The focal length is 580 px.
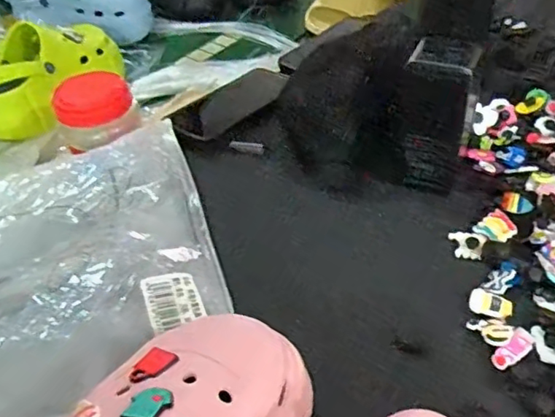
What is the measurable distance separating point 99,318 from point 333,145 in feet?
0.914

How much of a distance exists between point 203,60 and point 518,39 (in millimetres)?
496

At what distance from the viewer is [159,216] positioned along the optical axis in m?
0.498

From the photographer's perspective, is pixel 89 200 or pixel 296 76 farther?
pixel 296 76

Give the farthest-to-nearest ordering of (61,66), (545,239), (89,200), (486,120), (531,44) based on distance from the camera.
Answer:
(61,66), (531,44), (486,120), (89,200), (545,239)

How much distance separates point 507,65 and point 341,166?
0.770 ft

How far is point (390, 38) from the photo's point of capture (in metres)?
0.568

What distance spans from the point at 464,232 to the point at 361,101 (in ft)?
0.561

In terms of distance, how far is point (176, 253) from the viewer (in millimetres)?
455

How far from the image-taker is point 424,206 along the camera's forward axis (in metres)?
0.511

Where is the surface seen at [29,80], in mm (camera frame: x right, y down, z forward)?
(-309, -159, 741)

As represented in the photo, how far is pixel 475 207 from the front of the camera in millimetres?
505

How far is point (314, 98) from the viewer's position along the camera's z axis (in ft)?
1.952

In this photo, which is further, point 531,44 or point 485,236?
point 531,44

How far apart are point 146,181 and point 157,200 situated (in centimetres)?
3.0

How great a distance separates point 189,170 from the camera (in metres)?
0.546

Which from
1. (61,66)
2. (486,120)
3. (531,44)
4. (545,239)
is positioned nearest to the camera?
(545,239)

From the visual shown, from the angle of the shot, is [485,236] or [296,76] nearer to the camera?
[485,236]

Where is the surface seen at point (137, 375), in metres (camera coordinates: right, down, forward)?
(-0.077, 0.091, 0.318)

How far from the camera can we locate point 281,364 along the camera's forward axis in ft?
1.083

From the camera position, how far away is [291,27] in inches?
41.48

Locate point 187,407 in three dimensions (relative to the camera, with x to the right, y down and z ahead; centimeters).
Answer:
(-4.5, 10.0, 29.0)

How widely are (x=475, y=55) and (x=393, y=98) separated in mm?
97
